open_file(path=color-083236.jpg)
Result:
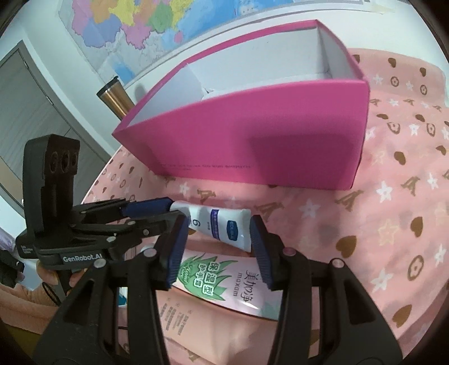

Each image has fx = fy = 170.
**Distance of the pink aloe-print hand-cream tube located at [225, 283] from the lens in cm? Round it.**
11 cm

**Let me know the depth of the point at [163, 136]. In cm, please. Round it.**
16 cm

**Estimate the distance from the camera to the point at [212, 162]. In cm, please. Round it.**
17 cm

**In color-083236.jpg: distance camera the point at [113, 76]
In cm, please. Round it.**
50 cm

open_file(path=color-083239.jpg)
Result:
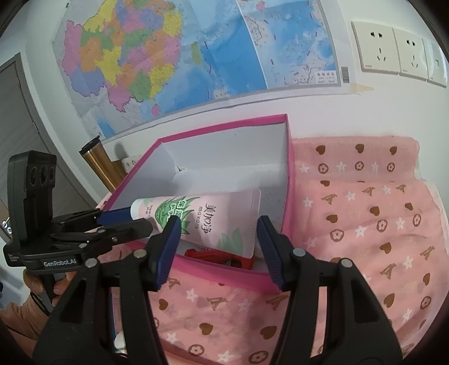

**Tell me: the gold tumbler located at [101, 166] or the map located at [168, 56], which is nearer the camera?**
the map

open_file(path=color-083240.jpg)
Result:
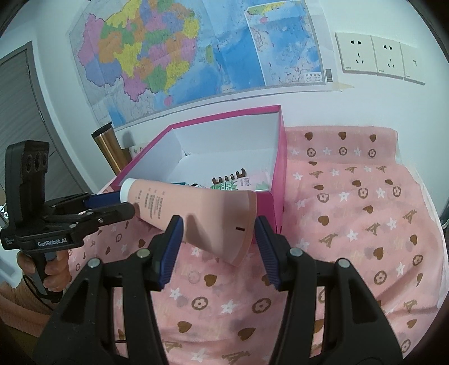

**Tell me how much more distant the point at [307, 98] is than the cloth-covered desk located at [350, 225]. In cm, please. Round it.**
12 cm

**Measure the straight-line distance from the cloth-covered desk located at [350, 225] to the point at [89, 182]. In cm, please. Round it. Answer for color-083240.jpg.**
162 cm

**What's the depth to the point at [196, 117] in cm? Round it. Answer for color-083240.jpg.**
44 cm

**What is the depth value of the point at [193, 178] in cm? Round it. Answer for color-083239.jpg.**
40 cm

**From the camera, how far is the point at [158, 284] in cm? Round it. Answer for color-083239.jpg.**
6 cm

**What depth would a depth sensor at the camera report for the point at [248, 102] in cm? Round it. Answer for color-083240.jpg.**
37 cm

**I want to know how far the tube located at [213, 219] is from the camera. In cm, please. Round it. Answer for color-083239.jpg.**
13 cm

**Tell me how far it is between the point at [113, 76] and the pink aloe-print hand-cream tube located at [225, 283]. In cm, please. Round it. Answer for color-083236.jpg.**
74 cm

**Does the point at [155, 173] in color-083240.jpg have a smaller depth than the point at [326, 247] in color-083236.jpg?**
no

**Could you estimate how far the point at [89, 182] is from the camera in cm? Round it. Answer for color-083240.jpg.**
117 cm

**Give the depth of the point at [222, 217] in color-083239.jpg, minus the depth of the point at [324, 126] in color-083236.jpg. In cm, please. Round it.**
4 cm

